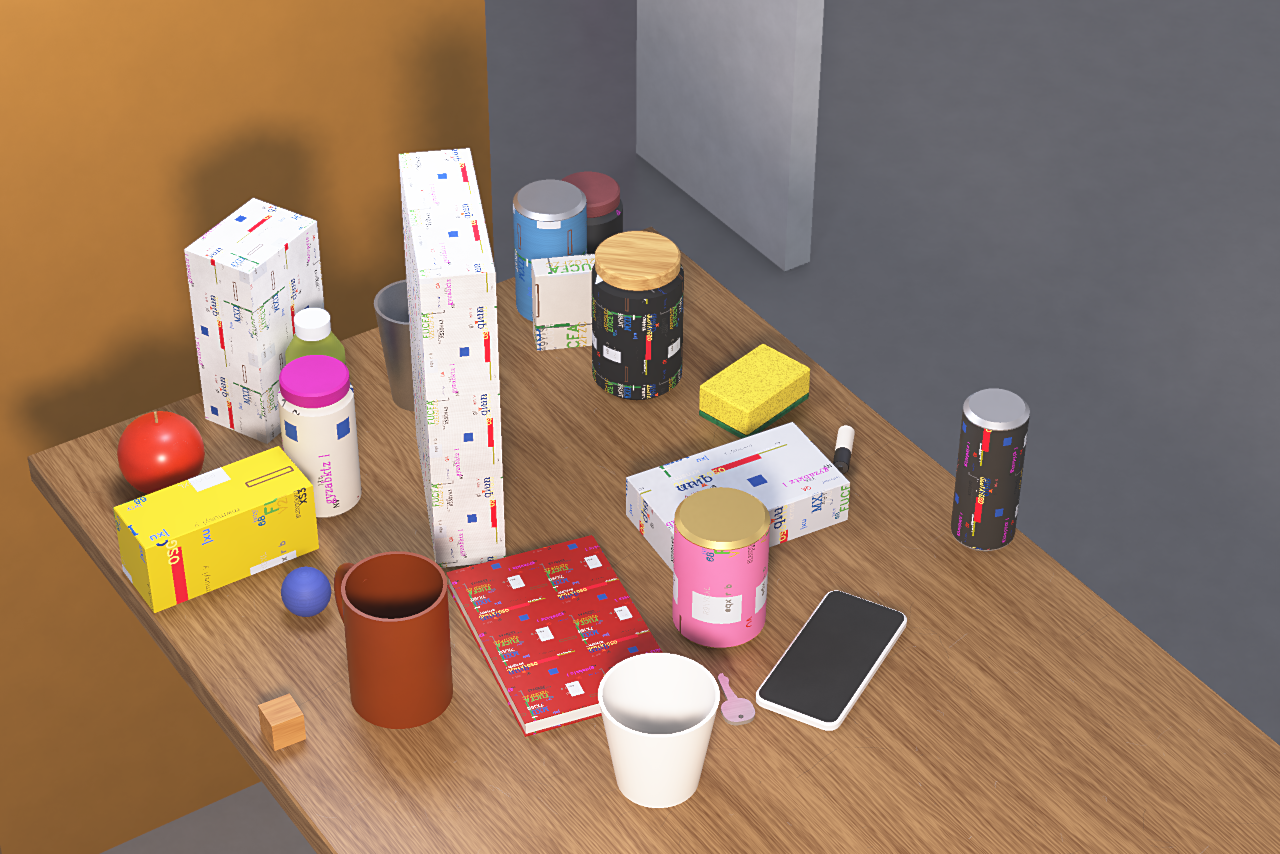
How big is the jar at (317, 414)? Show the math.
Actual size ≈ 13.9 cm
Opposite edges: (312, 355), (326, 517)
Size in pixels = √((326 − 312)² + (517 − 355)²) = 163 px
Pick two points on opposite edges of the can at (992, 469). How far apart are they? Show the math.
Actual size ≈ 5.2 cm
Opposite edges: (957, 466), (1022, 473)
Size in pixels = √((1022 − 957)² + (473 − 466)²) = 65 px
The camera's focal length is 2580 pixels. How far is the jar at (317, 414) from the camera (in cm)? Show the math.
Distance from the camera = focal length × actual size / size in pixels = 2580 × 13.9 / 163 = 220.0 cm
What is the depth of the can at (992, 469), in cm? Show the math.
Distance from the camera = focal length × actual size / size in pixels = 2580 × 5.2 / 65 = 206.4 cm
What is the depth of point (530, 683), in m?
1.970
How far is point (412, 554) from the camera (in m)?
1.943
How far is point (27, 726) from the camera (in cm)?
282.2
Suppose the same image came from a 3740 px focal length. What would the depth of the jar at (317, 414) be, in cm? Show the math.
Distance from the camera = focal length × actual size / size in pixels = 3740 × 13.9 / 163 = 318.9 cm
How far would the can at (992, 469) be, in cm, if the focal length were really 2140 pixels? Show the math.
Distance from the camera = focal length × actual size / size in pixels = 2140 × 5.2 / 65 = 171.2 cm
